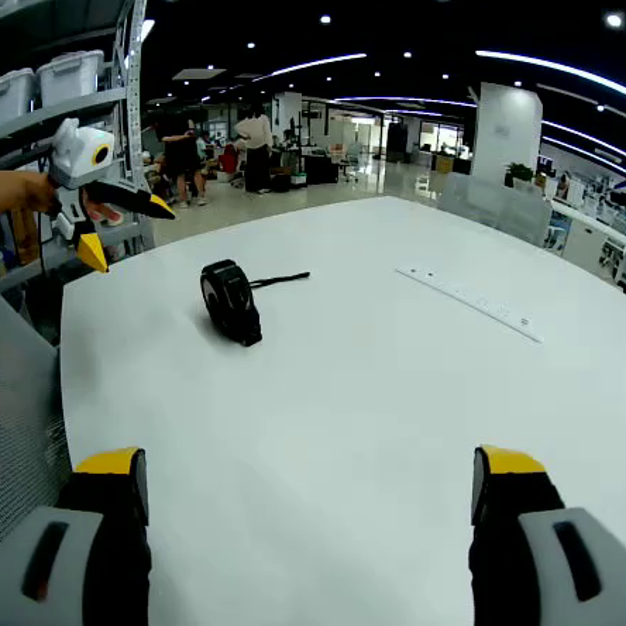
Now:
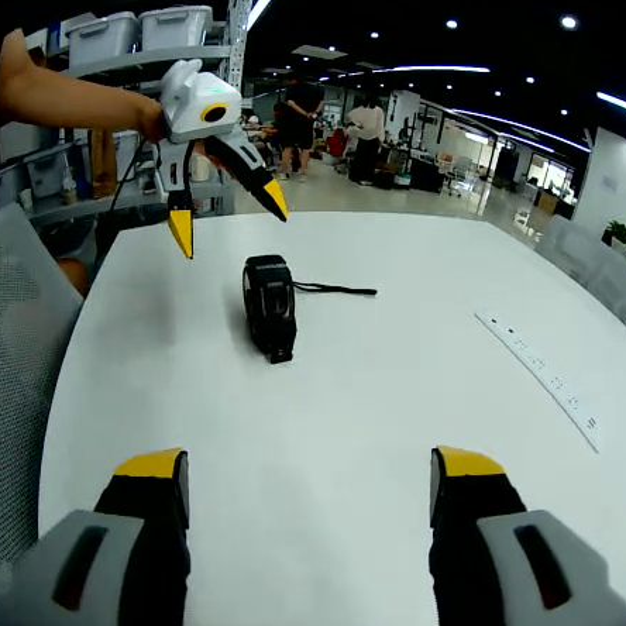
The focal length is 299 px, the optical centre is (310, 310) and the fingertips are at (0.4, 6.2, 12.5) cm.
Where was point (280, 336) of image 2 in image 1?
[249, 322]
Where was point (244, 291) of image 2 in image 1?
[205, 296]
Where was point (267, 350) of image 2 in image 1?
[240, 338]
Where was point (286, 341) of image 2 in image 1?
[254, 325]
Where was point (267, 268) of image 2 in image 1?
[223, 270]
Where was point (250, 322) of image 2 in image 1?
[216, 320]
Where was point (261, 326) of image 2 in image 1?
[231, 318]
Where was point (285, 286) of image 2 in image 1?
[242, 280]
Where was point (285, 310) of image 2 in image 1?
[246, 300]
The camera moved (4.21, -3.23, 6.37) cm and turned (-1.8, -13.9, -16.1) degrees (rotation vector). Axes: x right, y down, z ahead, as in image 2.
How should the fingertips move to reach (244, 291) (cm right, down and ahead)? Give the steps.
Same point in image 1: (205, 296)
Lens distortion: too large to triangulate
Depth by eye ≈ 33.8 cm
Right of the camera = (x - centre x) · depth / focal length = (244 - 310) · 33.8 / 299 = -7.5 cm
Down from the camera = (y - centre y) · depth / focal length = (291 - 310) · 33.8 / 299 = -2.1 cm
Offset = (right, down, depth) - fingertips = (-7.5, -2.1, 33.8) - (0.4, 6.2, 12.5) = (-7.9, -8.3, 21.3) cm
Would closing now pinch that exact spot? no
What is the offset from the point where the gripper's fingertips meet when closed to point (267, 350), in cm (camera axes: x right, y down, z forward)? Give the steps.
Same point in image 1: (240, 338)
Lens distortion: small
Without the rotation = (240, 338) rotated by (1.8, 13.9, 16.1) degrees = (309, 318)
Parallax in x = 309 - 267 = 42 px
Pixels from centre = 309 - 310 = -1 px
Depth = (focal length · move right - pixels from centre · move ahead) / parallax = (299 · 4.21 - (-1) · 6.37) / 42 = (1258.79 - (-6.37)) / 42 = 1265.16 / 42 = 30.1 cm
Right of the camera = (x - centre x) · depth / focal length = (267 - 310) · 30.1 / 299 = -4.3 cm
Down from the camera = (y - centre y) · depth / focal length = (350 - 310) · 30.1 / 299 = 4.0 cm
Offset = (right, down, depth) - fingertips = (-4.3, 4.0, 30.1) - (0.4, 6.2, 12.5) = (-4.7, -2.2, 17.6) cm
Would closing now pinch that exact spot? no
